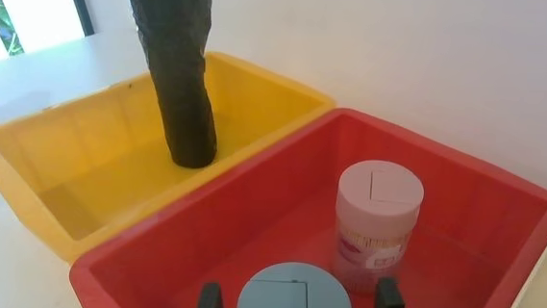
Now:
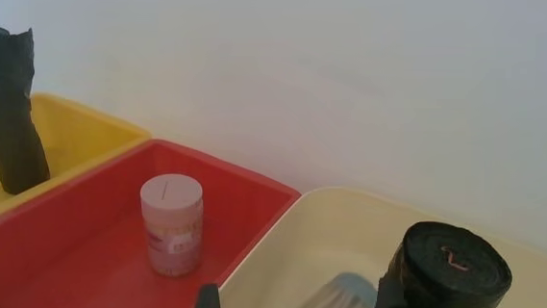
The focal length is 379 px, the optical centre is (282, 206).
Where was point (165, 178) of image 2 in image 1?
[369, 166]
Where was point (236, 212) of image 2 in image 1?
[445, 211]
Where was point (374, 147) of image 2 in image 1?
out of view
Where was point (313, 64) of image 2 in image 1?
out of view
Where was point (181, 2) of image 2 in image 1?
out of view
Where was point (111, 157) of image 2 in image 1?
[291, 130]
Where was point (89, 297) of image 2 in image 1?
hidden
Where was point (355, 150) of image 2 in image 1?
out of view
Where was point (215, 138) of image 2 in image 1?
[410, 106]
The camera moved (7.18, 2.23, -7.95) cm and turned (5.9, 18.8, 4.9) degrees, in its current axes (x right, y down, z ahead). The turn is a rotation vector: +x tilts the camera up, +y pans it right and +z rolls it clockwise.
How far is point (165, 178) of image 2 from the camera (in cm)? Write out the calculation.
Match in image 1: (369, 166)
Lens distortion: small
With the camera's turn undone = (369, 166) rotated by (-5.9, -18.8, -4.9) degrees = (241, 204)
Disparity in x = 241 − 165 = 76 px
Pixels from centre = 241 − 282 = -41 px
Depth = (focal length × move right − pixels from centre × move ahead) / disparity = (379 × 7.18 − (-41) × (-7.95)) / 76 = (2721.22 − 325.95) / 76 = 2395.27 / 76 = 31.5 cm
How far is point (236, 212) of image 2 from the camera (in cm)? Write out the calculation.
Match in image 1: (445, 211)
Lens distortion: small
With the camera's turn undone = (445, 211) rotated by (-5.9, -18.8, -4.9) degrees = (314, 241)
Disparity in x = 314 − 236 = 78 px
Pixels from centre = 314 − 282 = 32 px
Depth = (focal length × move right − pixels from centre × move ahead) / disparity = (379 × 7.18 − 32 × (-7.95)) / 78 = (2721.22 − (-254.4)) / 78 = 2975.62 / 78 = 38.1 cm
